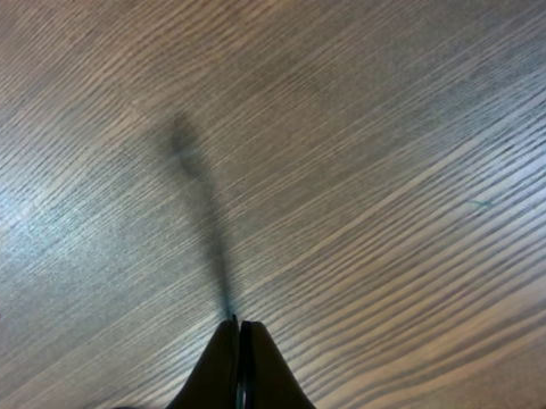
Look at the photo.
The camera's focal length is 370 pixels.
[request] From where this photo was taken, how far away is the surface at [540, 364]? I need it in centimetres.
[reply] around 26.9cm
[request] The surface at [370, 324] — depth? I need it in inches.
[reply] around 9.9in
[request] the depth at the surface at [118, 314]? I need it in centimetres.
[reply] around 23.8cm
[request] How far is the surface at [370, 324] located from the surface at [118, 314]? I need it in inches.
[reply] around 6.6in
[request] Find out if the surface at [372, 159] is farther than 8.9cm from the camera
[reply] yes
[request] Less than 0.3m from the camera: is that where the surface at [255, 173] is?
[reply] yes
